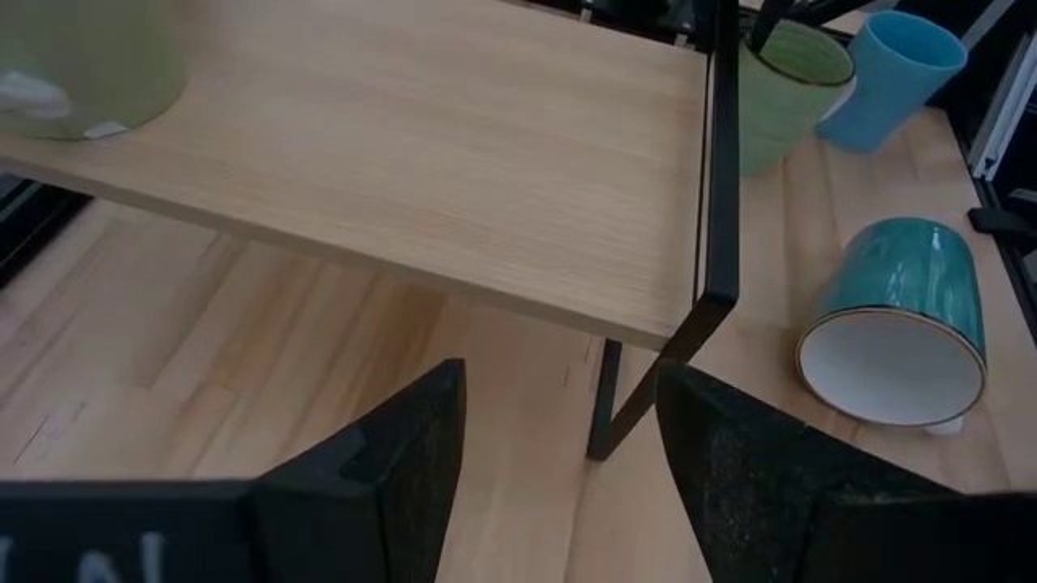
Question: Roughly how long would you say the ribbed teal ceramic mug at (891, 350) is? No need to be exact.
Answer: 14 centimetres

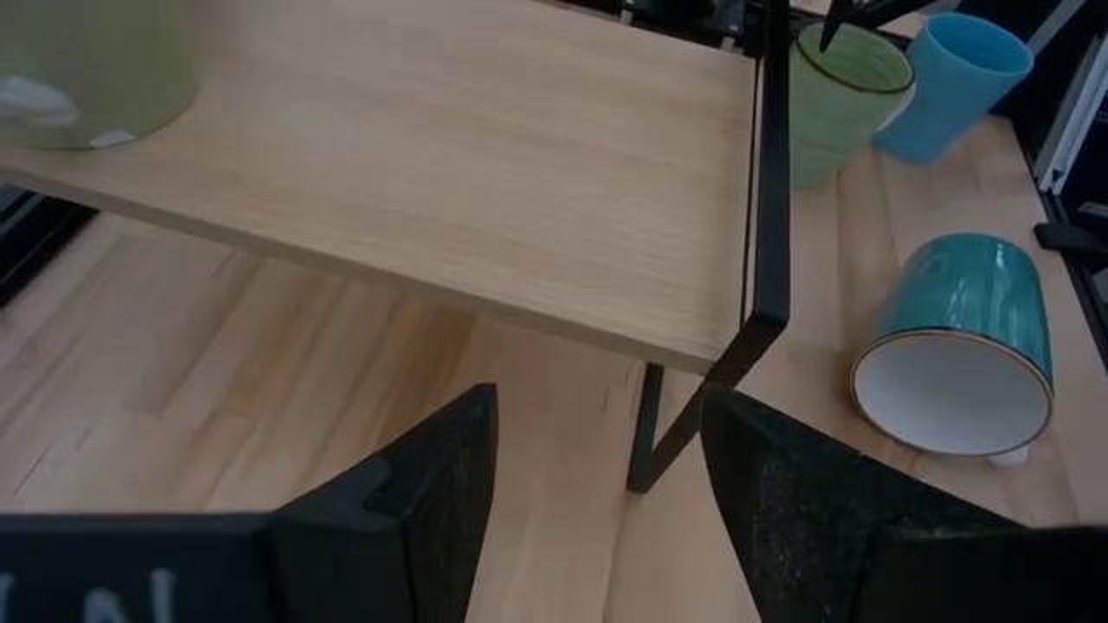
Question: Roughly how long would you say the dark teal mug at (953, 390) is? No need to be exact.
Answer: 14 centimetres

